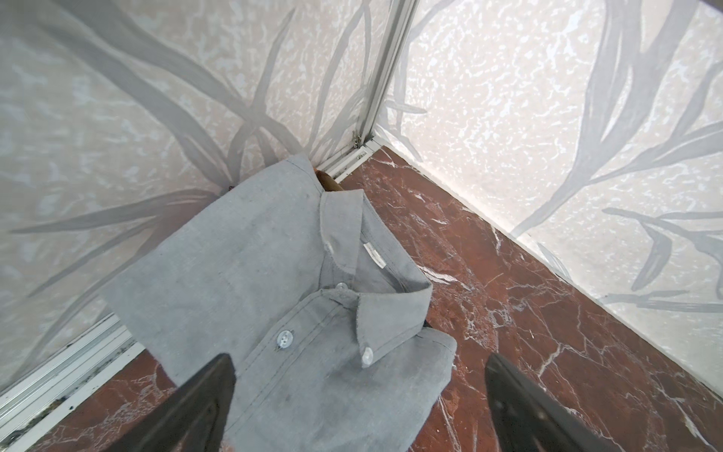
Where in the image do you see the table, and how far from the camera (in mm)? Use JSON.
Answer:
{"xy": [528, 313], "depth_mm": 426}

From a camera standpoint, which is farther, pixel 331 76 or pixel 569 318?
pixel 569 318

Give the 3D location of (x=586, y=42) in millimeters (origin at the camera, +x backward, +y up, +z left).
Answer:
(-338, 228, -302)

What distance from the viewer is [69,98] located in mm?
175

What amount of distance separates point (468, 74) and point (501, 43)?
5.9cm

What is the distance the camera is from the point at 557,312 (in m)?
0.444

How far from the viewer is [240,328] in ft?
0.671

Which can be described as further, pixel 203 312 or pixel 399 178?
pixel 399 178

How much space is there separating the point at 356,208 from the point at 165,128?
0.196m

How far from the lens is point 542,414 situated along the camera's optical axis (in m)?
0.065

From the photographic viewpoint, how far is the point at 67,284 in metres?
0.248

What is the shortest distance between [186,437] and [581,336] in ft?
1.866

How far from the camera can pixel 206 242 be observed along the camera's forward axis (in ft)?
0.706

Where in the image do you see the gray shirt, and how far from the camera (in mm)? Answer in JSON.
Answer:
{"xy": [274, 298], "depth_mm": 217}

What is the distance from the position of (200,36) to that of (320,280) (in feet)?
0.732

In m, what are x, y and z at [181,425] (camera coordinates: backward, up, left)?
(-0.069, -0.051, 0.049)

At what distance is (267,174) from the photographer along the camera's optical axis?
0.250 m

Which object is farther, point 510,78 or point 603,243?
point 603,243

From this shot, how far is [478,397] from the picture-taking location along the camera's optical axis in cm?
33.1
